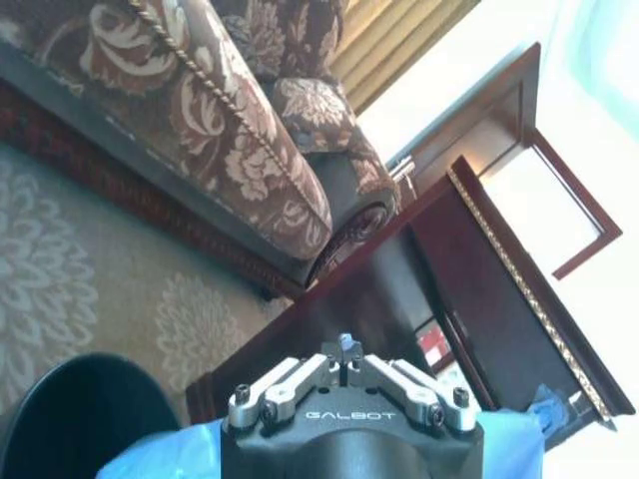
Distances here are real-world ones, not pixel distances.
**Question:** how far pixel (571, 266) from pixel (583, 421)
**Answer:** About 252.3 cm.

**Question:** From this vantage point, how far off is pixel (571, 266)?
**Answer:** About 257.6 cm.

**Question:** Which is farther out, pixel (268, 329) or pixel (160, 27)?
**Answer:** Pixel (268, 329).

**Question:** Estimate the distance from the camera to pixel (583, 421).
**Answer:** About 56.5 cm.

